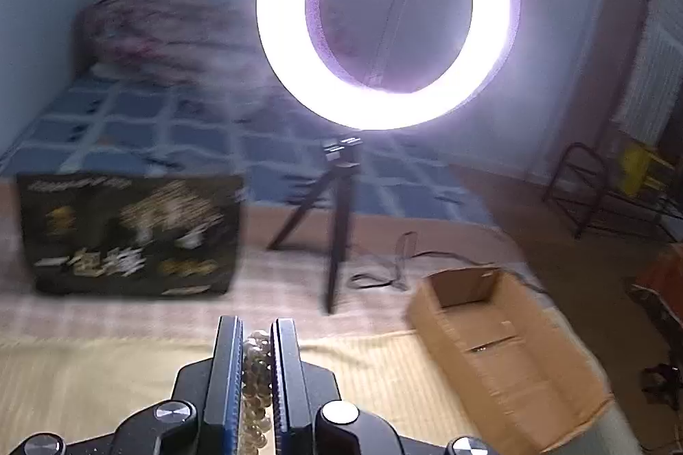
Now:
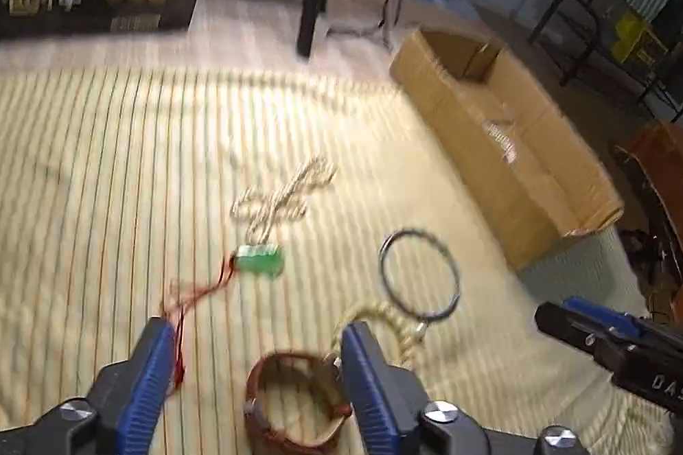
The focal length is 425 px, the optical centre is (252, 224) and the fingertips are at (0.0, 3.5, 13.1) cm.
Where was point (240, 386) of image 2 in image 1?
out of view
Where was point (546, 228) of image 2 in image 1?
[529, 448]
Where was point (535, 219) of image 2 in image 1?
[521, 442]
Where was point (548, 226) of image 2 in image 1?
[530, 447]
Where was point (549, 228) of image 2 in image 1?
[532, 448]
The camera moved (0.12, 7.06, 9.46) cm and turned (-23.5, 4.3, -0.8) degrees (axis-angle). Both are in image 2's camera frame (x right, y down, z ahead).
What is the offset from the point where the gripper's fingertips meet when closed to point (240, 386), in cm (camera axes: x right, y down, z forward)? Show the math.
In image 1: out of view, so can't triangulate
Estimated depth ≈ 22.2 cm
Right of the camera ≈ -0.7 cm
Down from the camera ≈ 8.9 cm
From the fingertips = (right, down, depth) - fingertips = (-0.7, 8.9, 22.2) - (0.0, 3.5, 13.1) = (-0.7, 5.4, 9.1) cm
Between the fingers? no
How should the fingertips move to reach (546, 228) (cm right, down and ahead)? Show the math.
In image 1: (529, 448)
Lens distortion: too large to triangulate
Estimated depth ≈ 27.2 cm
Right of the camera ≈ 22.7 cm
Down from the camera ≈ 0.4 cm
From the fingertips = (right, down, depth) - fingertips = (22.7, 0.4, 27.2) - (0.0, 3.5, 13.1) = (22.7, -3.1, 14.1) cm
Between the fingers? no
